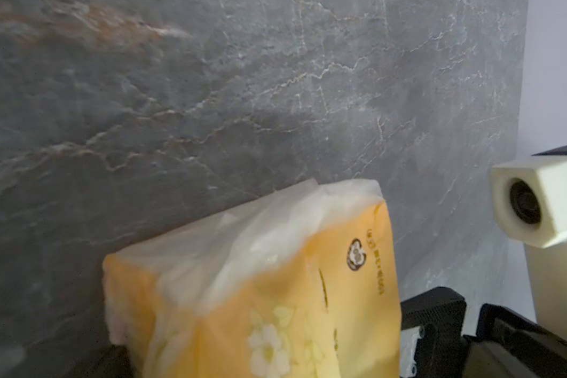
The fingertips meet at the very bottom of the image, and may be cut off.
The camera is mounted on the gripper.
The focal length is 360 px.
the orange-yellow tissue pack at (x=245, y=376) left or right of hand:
Left.
